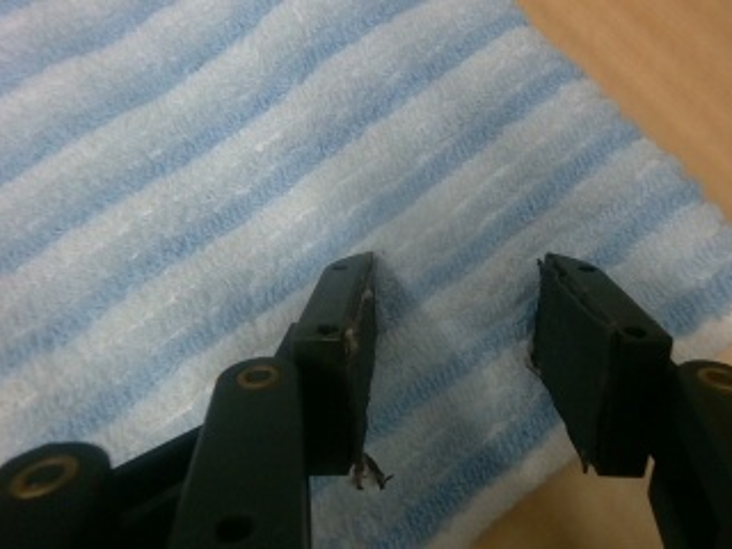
Prompt: Estimate the camera's range to the cloth at 152,172.
a. 0.192 metres
b. 0.117 metres
c. 0.071 metres
d. 0.315 metres
Response: b.

Prompt: How far are the spot at pixel 261,126 and the cloth at 152,172 from each other?
a. 0.017 metres
b. 0.060 metres
c. 0.032 metres
d. 0.113 metres
Response: c.

Prompt: Estimate how far from the lens the spot at pixel 339,184 is.
a. 0.119 metres
b. 0.261 metres
c. 0.054 metres
Response: a.

Prompt: Estimate how far from the lens the spot at pixel 694,49 is.
a. 0.612 metres
b. 0.059 metres
c. 0.281 metres
d. 0.129 metres
Response: d.

Prompt: please estimate depth for the spot at pixel 307,165
a. 0.131 metres
b. 0.279 metres
c. 0.061 metres
Response: a.

Prompt: Calculate the distance from the spot at pixel 268,69 to the spot at pixel 694,49.
a. 0.537 metres
b. 0.118 metres
c. 0.251 metres
Response: b.

Prompt: Tell me the distance from the viewpoint to the spot at pixel 476,170.
a. 0.058 metres
b. 0.119 metres
c. 0.029 metres
Response: b.

